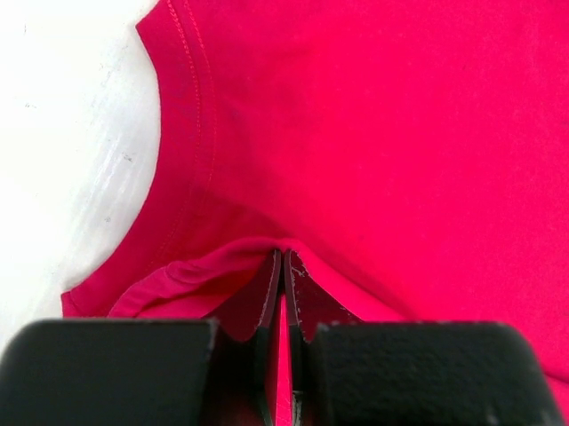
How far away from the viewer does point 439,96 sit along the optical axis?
0.209m

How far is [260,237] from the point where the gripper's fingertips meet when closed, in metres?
0.044

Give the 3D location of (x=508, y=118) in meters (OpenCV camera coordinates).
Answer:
(0.143, -0.064, 0.222)

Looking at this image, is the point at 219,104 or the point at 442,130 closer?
the point at 219,104

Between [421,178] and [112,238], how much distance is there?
178mm

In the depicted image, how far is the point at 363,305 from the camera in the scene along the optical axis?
8.30 inches

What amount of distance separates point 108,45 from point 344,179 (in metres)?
0.139

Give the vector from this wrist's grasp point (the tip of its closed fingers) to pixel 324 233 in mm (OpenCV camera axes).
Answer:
(24, -8, 52)

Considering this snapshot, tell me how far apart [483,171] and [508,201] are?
28mm

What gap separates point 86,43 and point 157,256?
11.0 cm

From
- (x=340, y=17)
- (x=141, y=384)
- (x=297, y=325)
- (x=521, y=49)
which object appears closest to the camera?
(x=141, y=384)

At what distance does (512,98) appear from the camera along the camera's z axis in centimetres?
22.1

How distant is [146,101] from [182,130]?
0.022 meters

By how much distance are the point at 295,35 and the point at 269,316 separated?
0.159 m

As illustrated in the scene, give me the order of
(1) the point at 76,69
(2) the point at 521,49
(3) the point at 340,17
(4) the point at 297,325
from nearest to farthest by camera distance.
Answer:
(4) the point at 297,325 → (1) the point at 76,69 → (3) the point at 340,17 → (2) the point at 521,49

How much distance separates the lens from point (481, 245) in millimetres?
228

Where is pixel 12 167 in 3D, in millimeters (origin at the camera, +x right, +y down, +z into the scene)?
(-131, -25, 165)

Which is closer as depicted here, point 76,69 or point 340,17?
point 76,69

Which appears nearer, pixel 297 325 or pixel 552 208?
pixel 297 325

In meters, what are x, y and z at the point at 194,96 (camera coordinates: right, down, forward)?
(-0.047, -0.063, 0.178)

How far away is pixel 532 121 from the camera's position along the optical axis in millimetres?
226

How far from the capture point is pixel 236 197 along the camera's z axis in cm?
18.7

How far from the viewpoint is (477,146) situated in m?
0.219

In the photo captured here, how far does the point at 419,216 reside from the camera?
0.215 metres

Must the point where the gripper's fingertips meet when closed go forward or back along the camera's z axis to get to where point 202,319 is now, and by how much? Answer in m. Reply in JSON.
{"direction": "back", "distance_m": 0.115}

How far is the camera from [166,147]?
0.177m

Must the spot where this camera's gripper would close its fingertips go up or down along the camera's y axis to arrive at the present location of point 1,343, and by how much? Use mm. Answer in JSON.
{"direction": "down", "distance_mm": 45}
